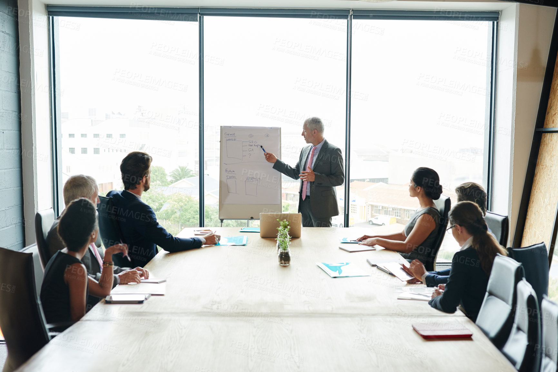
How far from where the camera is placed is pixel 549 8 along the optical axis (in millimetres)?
4164

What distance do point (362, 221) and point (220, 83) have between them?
7.53 ft

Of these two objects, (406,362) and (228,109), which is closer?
(406,362)

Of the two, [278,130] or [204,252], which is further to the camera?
[278,130]

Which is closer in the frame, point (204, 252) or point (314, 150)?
point (204, 252)

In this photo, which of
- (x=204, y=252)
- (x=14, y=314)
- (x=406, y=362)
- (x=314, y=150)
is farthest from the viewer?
(x=314, y=150)

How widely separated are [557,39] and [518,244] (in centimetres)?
219

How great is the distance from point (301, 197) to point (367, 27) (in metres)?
2.10

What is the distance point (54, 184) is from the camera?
14.9 ft

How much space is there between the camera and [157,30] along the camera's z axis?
14.7 ft

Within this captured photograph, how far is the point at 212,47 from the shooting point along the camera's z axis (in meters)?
4.46

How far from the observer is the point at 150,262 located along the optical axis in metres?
2.34

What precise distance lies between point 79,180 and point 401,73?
3634 millimetres

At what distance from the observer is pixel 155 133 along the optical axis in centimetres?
451

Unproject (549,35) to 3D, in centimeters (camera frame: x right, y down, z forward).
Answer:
(288, -161, 421)

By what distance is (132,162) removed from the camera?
2.53 m

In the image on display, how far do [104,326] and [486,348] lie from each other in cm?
134

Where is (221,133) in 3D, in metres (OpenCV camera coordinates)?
(-0.63, -0.58, 4.31)

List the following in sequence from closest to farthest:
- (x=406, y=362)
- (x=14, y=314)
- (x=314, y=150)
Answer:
1. (x=406, y=362)
2. (x=14, y=314)
3. (x=314, y=150)

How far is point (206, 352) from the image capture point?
1284 mm

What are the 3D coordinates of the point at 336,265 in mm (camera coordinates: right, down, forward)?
(333, 458, 2281)

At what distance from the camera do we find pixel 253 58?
4.51m

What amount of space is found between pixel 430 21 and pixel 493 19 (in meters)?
0.69
